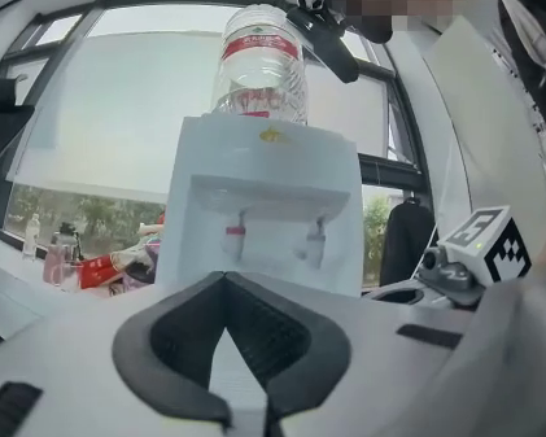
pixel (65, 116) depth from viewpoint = 63 centimeters
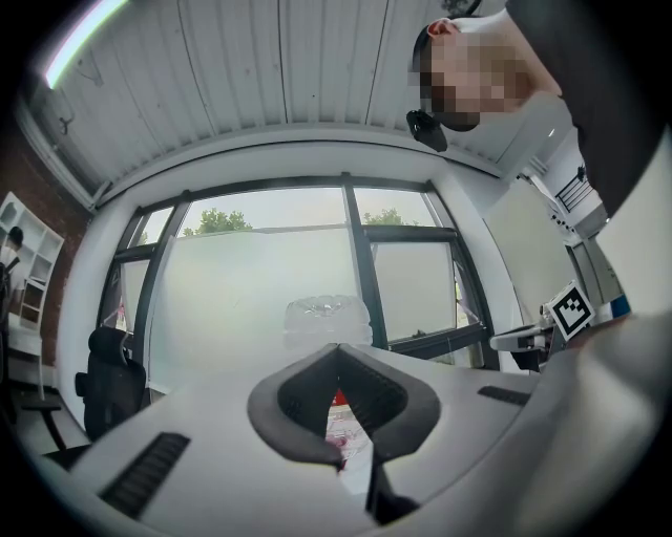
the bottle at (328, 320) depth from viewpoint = 34 centimeters
